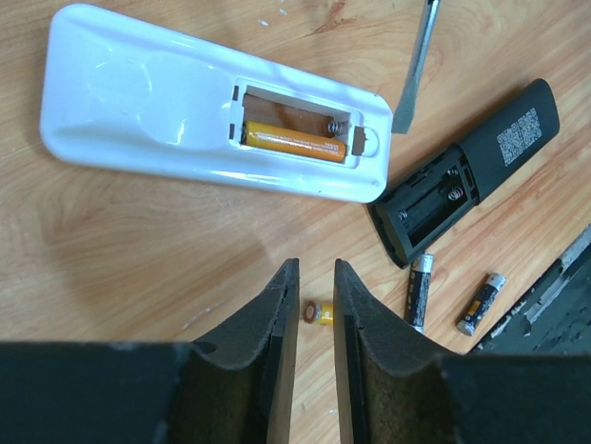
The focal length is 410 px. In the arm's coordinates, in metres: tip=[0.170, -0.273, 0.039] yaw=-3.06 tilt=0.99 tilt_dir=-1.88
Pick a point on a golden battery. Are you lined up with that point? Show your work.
Golden battery: at (265, 136)
Spot straight below the gripper: (276, 258)
Error right in the picture ≈ -0.016 m
Error up in the picture ≈ 0.047 m
Picture right, in the arm's axes = (cos(yaw), sin(yaw)) = (cos(-3.06), sin(-3.06)) = (-0.997, -0.082)
Picture up, in the arm's axes = (-sin(yaw), cos(yaw)) = (0.082, -0.997)
Move = error right × picture right + error up × picture up = -0.016 × (-0.997, -0.082) + 0.047 × (0.082, -0.997) = (0.020, -0.046) m
New position = tip + move = (0.170, -0.273) + (0.020, -0.046) = (0.190, -0.319) m
Distance to move = √(0.020² + (-0.046)²) = 0.050 m
Lined up (within 0.02 m)? 0.050 ≥ 0.02, so no
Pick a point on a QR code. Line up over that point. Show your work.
QR code: at (521, 134)
Spot straight below the gripper: (276, 258)
Error right in the picture ≈ 0.147 m
Error up in the picture ≈ 0.068 m
Picture right, in the arm's axes = (cos(yaw), sin(yaw)) = (cos(-3.06), sin(-3.06)) = (-0.997, -0.082)
Picture up, in the arm's axes = (-sin(yaw), cos(yaw)) = (0.082, -0.997)
Move = error right × picture right + error up × picture up = 0.147 × (-0.997, -0.082) + 0.068 × (0.082, -0.997) = (-0.141, -0.080) m
New position = tip + move = (0.170, -0.273) + (-0.141, -0.080) = (0.029, -0.353) m
Distance to move = √((-0.141)² + (-0.080)²) = 0.162 m
Already lined up (within 0.02 m)? 0.162 ≥ 0.02, so no
